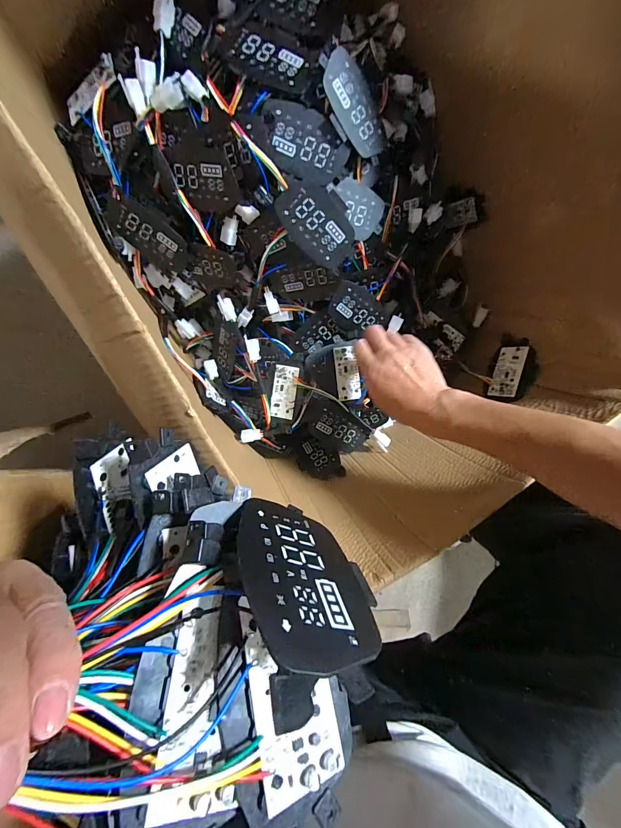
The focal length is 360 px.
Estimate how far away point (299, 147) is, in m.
0.40
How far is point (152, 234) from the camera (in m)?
0.45
